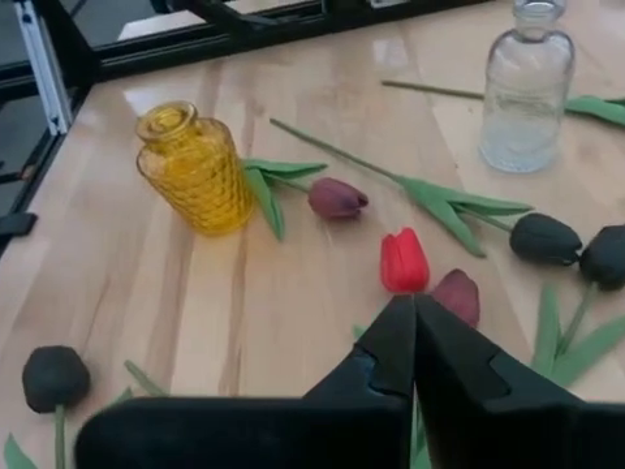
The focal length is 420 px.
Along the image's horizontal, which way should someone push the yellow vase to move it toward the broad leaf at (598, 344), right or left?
Right.
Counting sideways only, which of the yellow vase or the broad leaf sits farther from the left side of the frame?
The broad leaf.
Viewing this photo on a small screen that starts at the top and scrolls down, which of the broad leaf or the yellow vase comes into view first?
The yellow vase.
